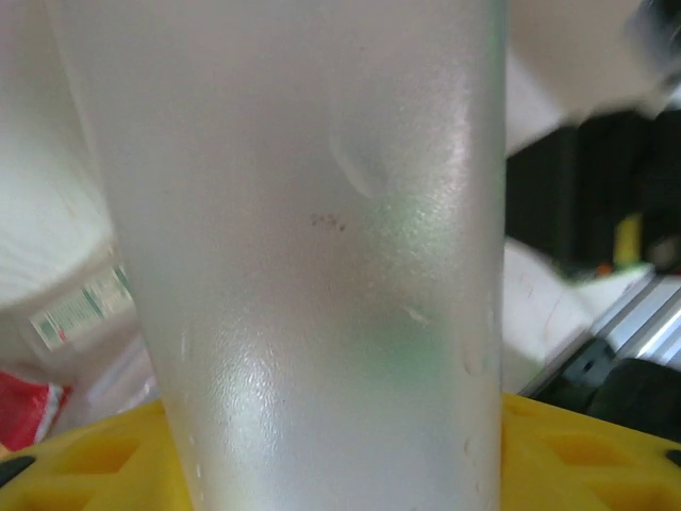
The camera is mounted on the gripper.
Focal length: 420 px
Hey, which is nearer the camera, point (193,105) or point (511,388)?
point (193,105)
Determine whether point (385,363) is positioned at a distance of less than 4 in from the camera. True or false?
true
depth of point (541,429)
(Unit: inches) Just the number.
2.8
